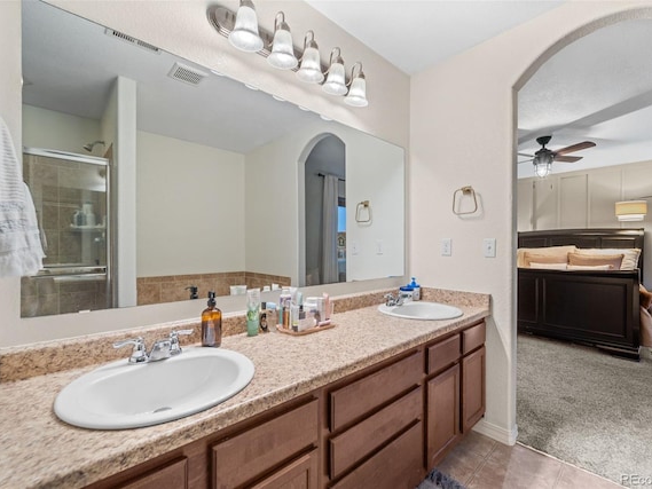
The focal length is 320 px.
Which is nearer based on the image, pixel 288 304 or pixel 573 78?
pixel 288 304

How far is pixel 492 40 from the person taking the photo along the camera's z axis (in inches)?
77.6

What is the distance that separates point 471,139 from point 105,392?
222 centimetres

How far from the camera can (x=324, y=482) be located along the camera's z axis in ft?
3.40

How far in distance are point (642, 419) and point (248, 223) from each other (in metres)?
2.90

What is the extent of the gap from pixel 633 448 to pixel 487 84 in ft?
7.64

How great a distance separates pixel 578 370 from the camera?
3.00 metres

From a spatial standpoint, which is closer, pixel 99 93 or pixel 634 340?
pixel 99 93

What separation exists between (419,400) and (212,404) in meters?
1.01

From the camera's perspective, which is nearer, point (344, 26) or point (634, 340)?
point (344, 26)

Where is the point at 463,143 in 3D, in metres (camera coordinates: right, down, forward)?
(0.90, -0.66, 2.09)

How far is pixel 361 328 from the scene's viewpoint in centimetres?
153

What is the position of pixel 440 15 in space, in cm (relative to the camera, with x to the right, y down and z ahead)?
(64, -127, 177)

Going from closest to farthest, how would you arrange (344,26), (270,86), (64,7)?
1. (64,7)
2. (270,86)
3. (344,26)

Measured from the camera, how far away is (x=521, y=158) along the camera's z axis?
4868 millimetres

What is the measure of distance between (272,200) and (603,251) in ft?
17.2

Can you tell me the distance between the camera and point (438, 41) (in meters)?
2.00

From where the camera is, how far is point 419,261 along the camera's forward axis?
2.33 m

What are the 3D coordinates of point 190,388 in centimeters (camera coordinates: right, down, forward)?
(-45, 48, 106)

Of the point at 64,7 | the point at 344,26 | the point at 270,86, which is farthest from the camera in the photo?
the point at 344,26

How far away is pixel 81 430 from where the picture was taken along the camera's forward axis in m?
0.69

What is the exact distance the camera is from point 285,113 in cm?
168

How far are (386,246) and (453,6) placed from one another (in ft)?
4.71
